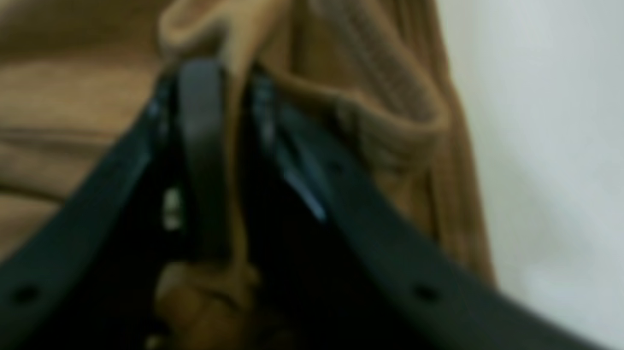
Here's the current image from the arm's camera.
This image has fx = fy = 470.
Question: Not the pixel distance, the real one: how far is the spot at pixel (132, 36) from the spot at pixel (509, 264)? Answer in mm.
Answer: about 123 millimetres

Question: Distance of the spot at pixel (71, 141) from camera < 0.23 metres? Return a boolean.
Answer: true

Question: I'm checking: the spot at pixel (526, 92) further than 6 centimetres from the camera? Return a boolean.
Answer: true

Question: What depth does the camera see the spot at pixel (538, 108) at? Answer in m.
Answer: about 0.127 metres

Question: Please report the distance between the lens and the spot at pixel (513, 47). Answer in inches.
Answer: about 5.1 inches

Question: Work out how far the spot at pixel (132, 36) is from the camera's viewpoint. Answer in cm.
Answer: about 13.9 centimetres

